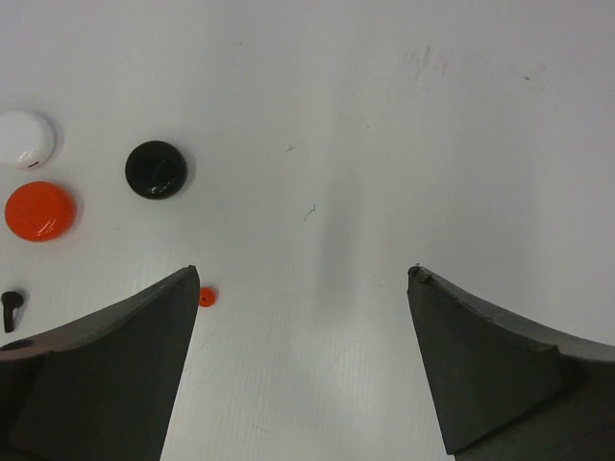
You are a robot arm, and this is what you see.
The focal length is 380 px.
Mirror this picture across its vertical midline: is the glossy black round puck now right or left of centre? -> right
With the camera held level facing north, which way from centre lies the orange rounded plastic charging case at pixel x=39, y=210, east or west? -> west
